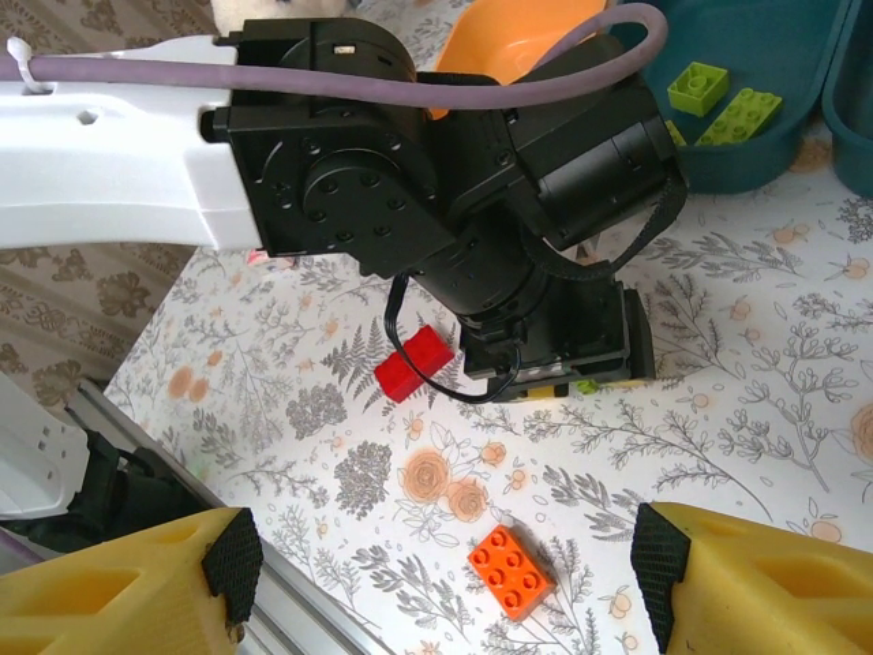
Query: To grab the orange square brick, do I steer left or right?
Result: right
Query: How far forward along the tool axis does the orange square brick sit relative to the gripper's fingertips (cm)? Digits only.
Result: 15.7
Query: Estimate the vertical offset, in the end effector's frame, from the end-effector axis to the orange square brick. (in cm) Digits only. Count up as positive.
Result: -20.9
